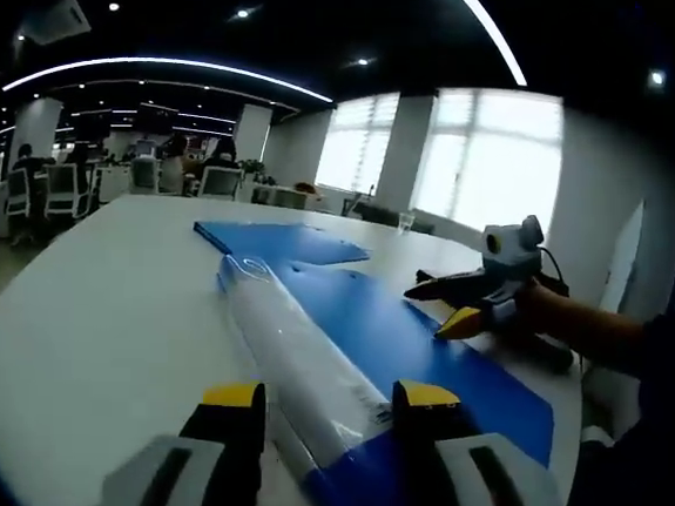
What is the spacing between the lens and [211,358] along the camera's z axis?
0.506ft

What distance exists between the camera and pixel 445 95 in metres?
2.61

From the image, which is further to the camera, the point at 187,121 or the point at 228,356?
the point at 187,121

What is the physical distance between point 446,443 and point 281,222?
0.73 metres

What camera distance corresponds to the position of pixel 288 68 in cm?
360.6

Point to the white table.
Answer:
[100, 311]

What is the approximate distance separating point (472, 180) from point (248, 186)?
9.272ft

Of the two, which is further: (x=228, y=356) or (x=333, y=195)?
(x=333, y=195)

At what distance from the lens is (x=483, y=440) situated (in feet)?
0.17

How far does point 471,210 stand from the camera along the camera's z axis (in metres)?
2.44

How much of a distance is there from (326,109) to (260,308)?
5.91m

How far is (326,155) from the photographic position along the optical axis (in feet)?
16.17

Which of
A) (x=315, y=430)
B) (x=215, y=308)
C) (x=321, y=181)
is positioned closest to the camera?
(x=315, y=430)

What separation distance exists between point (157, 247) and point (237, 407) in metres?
0.35

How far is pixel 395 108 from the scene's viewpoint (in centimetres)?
341.1

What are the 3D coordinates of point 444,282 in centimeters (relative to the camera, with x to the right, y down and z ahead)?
(15.8, 4.2, 34.1)

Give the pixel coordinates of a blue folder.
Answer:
(411,346)

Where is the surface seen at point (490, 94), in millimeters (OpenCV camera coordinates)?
(1812, -1922, 2082)

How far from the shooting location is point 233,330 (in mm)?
196
